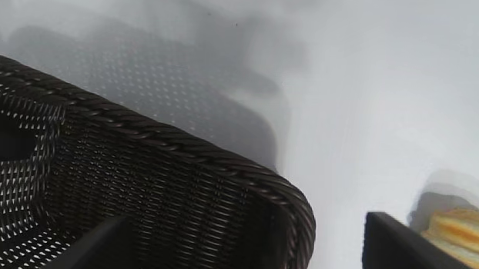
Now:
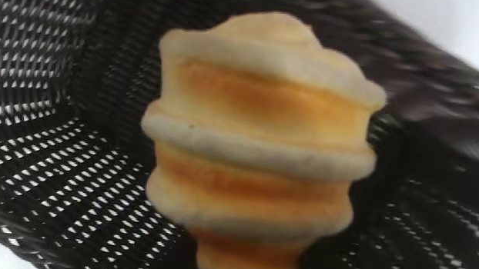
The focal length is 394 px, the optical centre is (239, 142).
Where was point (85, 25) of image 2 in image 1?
[49, 158]
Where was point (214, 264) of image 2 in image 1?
moved
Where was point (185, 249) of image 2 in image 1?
on the gripper
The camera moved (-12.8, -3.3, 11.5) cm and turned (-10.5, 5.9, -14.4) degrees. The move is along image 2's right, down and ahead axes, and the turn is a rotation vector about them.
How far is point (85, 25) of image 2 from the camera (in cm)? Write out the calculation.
Match in image 1: (49, 158)
Lens distortion: small
Without the rotation = (49, 158) rotated by (10.5, -5.9, 14.4) degrees = (3, 28)
Disparity in x = 3 - 85 = -82 px
Pixels from centre = 3 - 239 = -236 px
Depth = (focal length × move right - pixels from centre × move ahead) / disparity = (394 × (-12.8) - (-236) × 11.5) / (-82) = (-5043.2 - (-2714)) / (-82) = -2329.2 / (-82) = 28.4 cm
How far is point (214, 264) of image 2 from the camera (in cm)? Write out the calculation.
Match in image 1: it moved, so can't triangulate
Depth by eye ≈ 8.7 cm
